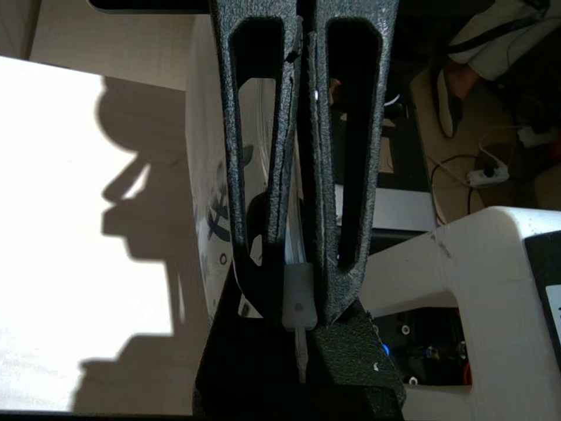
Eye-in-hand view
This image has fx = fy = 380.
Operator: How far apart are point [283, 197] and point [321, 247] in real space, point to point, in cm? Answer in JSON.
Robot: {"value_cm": 1.2}
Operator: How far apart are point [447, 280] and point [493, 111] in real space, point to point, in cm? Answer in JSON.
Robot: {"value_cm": 180.0}
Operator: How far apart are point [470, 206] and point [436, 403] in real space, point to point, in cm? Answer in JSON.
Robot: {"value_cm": 141.3}
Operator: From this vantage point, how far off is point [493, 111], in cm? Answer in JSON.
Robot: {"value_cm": 177.2}
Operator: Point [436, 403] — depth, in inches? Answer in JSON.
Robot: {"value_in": 9.8}
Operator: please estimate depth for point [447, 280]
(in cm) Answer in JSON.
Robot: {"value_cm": 24.9}
